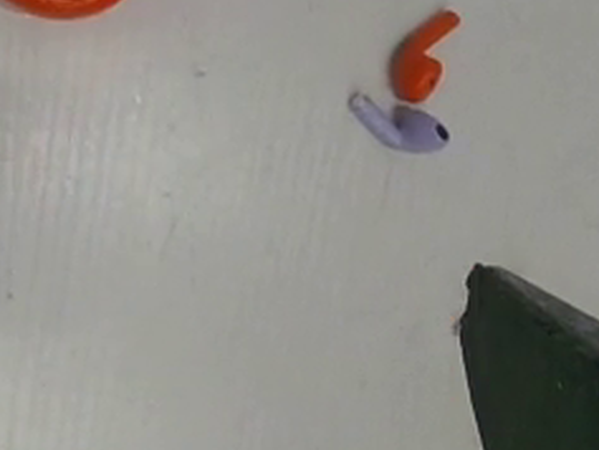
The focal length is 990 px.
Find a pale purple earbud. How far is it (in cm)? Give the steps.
Position in the image: (410, 130)
Edges: (355, 115), (448, 140)
Span in pixels = sqrt((448 - 355)^2 + (140 - 115)^2) = 96 px
Physical span ≈ 3.0 cm
Distance = focal length * physical span / span in pixels = 990 * 3.0 / 96 = 30.9 cm
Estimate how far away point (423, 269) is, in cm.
33.1
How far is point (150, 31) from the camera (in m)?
0.278
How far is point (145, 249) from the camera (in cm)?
28.7
